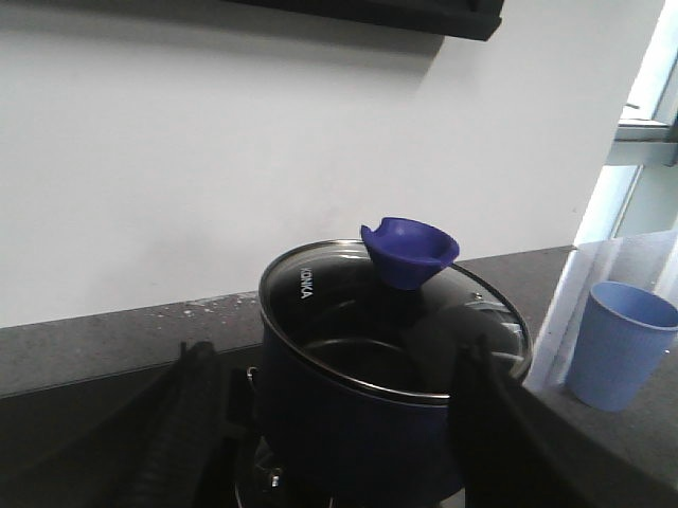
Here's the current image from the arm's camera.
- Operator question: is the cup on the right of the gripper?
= yep
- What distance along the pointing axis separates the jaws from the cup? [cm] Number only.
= 29.7
